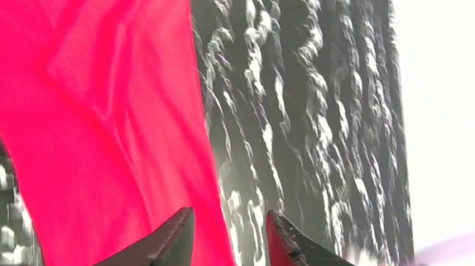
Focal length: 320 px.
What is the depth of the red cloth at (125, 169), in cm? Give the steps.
Physical size ≈ 19.8 cm
Endpoints: (21, 190), (211, 152)
Apparent size = √((211 − 21)² + (190 − 152)²) = 194 px
Depth = focal length × physical size / apparent size = 320 × 19.8 / 194 = 32.7 cm
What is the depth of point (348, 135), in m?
0.564
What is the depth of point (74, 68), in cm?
30.2
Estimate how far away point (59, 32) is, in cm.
29.4
